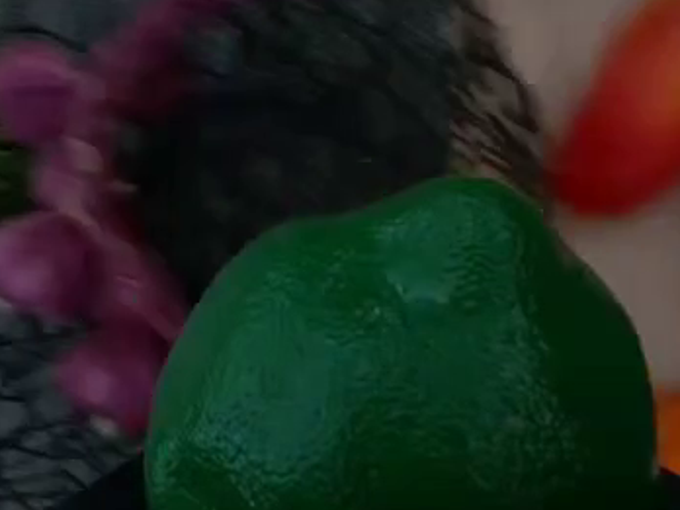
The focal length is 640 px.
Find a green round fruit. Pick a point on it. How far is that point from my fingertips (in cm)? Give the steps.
Where the fingertips would meet: pixel (387, 458), depth ~ 11.0 cm
Green round fruit: pixel (399, 448), depth ~ 6.1 cm
Ahead = object depth - fingertip depth = 6.1 - 11.0 = -4.9 cm
Right of the fingertips ~ -0.3 cm
Down from the fingertips ~ -0.9 cm
Distance = sqrt(ahead**2 + right**2 + down**2) = sqrt((-4.9)**2 + (-0.3)**2 + (-0.9)**2) = 5.0 cm
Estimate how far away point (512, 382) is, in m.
0.061
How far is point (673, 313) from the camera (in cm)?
31.0
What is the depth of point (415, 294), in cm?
6.2
